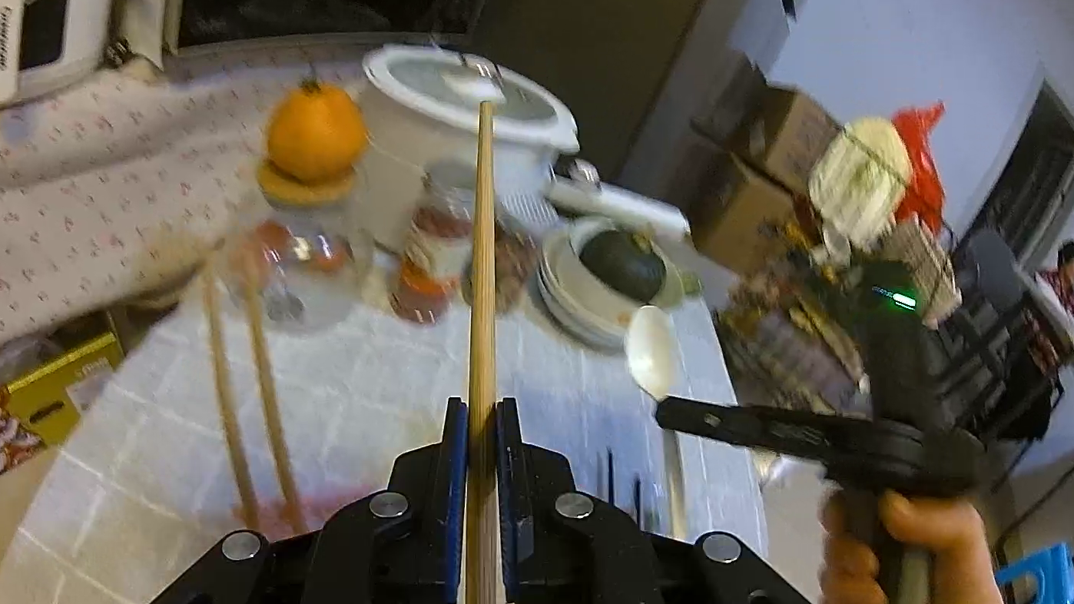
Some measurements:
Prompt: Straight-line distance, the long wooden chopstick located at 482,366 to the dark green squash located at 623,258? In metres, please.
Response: 0.37 metres

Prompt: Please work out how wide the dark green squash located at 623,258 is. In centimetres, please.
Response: 9 centimetres

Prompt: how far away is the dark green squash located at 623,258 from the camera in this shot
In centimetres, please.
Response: 46 centimetres

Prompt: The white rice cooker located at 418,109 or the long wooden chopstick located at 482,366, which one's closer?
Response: The long wooden chopstick

